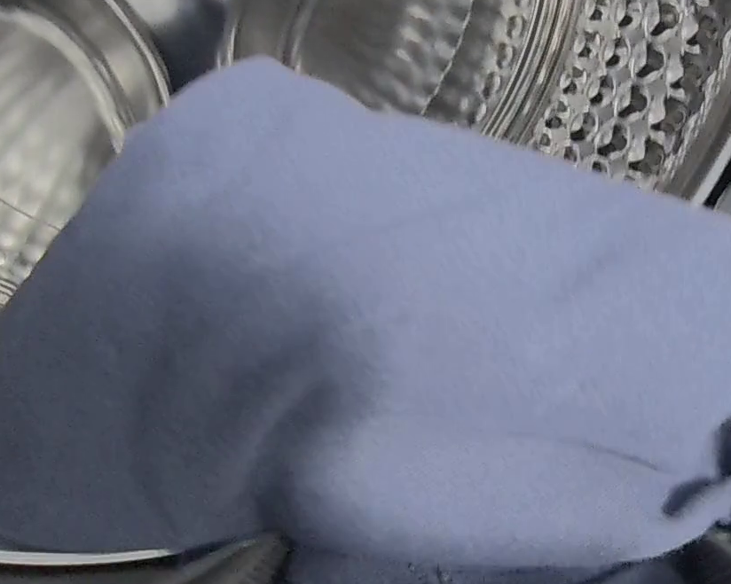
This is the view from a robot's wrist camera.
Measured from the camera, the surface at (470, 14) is 29.0 centimeters away.
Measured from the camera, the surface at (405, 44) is 28.6 centimeters away.
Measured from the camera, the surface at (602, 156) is 24.8 centimeters away.
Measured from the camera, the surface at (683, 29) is 18.7 centimeters away.
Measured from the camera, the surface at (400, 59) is 29.1 centimeters away.
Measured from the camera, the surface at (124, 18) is 21.4 centimeters away.
